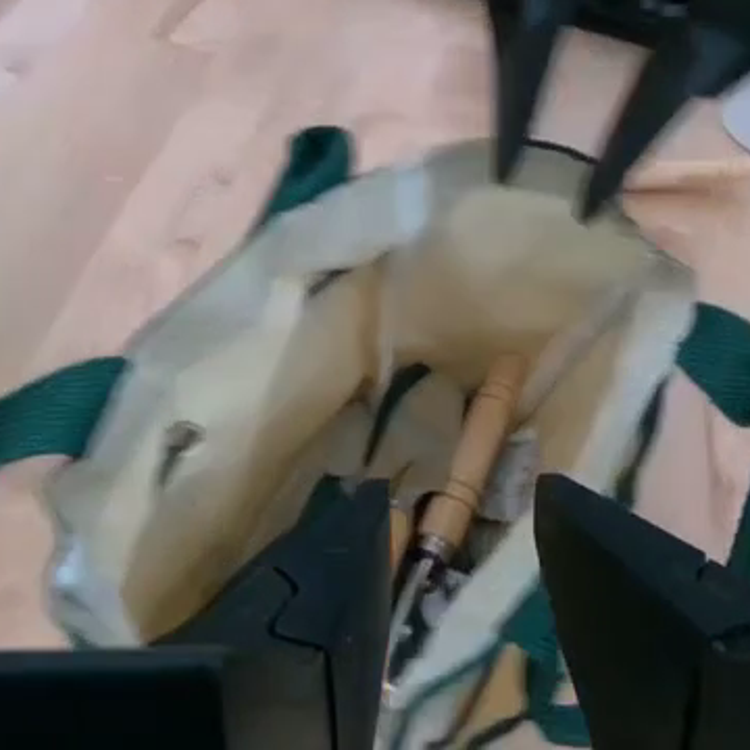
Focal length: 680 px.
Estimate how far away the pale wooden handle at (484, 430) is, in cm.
28.8
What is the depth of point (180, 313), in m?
0.165
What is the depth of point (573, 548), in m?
0.088
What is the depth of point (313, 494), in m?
0.264
